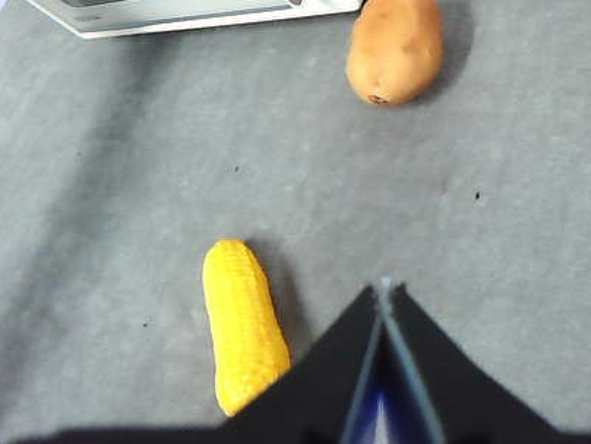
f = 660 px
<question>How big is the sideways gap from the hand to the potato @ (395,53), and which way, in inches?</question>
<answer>Right by 0.2 inches.</answer>
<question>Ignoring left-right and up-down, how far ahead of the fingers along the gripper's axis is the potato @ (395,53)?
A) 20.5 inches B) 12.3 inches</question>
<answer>B</answer>
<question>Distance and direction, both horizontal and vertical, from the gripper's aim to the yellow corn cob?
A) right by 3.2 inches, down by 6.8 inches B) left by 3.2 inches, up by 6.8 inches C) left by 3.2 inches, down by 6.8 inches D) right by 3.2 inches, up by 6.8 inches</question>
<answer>C</answer>
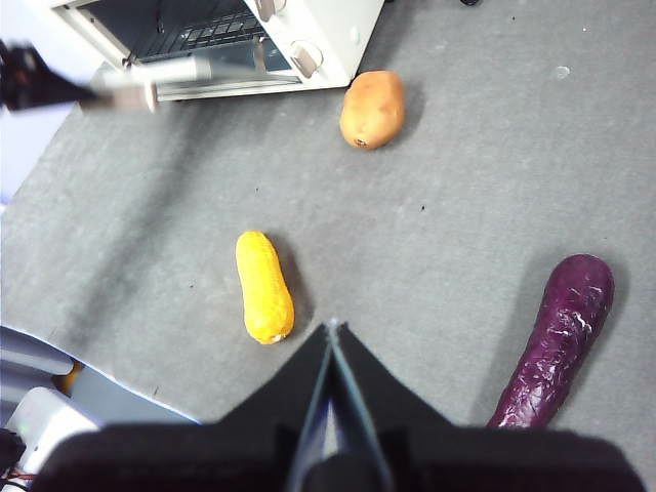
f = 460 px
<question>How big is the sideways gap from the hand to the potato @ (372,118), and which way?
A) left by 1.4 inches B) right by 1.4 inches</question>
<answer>B</answer>
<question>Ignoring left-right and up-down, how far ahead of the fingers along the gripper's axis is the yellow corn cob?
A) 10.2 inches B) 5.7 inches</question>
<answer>A</answer>
